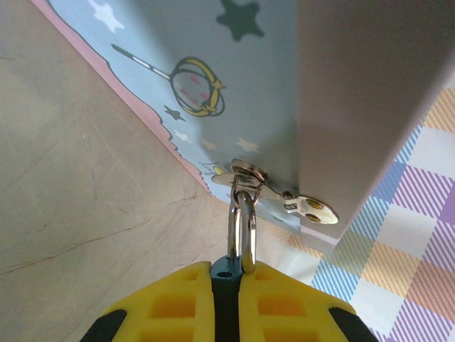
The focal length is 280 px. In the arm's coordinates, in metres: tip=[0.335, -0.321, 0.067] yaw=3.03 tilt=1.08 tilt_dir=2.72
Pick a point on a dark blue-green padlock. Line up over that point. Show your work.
Dark blue-green padlock: pixel (226, 288)
Spot straight below the gripper: (124, 224)
Gap right in the image ≈ -0.010 m, ignoring height (the point only appears right of the landing spot because of the viewpoint)
Gap up in the image ≈ 0.016 m, ignoring height (the point only appears below the landing spot because of the viewpoint)
Image right, in the arm's axes = (cos(yaw), sin(yaw)) = (cos(3.03), sin(3.03)) = (-0.994, 0.111)
Image up, in the arm's axes = (-sin(yaw), cos(yaw)) = (-0.111, -0.994)
Move = gap right · image right + gap up · image up = -0.010 · (-0.994, 0.111) + 0.016 · (-0.111, -0.994) = (0.008, -0.017) m
New position = tip + move = (0.335, -0.321) + (0.008, -0.017) = (0.343, -0.338) m
Length of the move = √(0.008² + (-0.017)²) = 0.019 m
Lined up to begin with (within 0.02 m)? 0.019 < 0.02, so yes
